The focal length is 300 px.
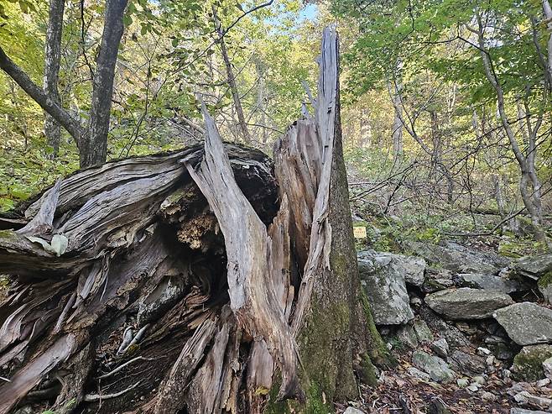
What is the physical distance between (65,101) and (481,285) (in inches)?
297

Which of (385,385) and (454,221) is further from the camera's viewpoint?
(454,221)

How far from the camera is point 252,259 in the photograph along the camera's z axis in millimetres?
2256

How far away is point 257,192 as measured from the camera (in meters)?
3.45

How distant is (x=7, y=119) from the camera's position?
688 cm

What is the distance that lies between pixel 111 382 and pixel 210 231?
1491 millimetres

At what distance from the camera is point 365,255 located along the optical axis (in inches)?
156

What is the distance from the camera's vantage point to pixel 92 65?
8141 mm

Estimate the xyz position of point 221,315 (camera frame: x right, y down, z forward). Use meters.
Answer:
(-0.49, 0.97, 2.71)

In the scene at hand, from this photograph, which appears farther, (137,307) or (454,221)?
(454,221)

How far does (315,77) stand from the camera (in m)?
17.5

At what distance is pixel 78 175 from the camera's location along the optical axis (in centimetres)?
255

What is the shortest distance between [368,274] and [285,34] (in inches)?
509

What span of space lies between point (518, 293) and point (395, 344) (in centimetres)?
220

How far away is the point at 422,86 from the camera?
36.7 ft

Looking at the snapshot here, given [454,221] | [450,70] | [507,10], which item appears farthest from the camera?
[454,221]

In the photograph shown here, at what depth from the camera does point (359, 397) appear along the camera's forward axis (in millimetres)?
2295

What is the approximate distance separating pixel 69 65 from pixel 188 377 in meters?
7.78

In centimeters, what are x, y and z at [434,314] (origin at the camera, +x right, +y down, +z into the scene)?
(195, 132, 372)

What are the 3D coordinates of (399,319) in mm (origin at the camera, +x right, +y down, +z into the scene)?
(1338, 1216, 3264)

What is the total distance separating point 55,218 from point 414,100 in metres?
11.4

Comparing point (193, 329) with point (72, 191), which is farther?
point (193, 329)

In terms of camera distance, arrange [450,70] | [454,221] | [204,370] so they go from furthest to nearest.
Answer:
1. [454,221]
2. [450,70]
3. [204,370]
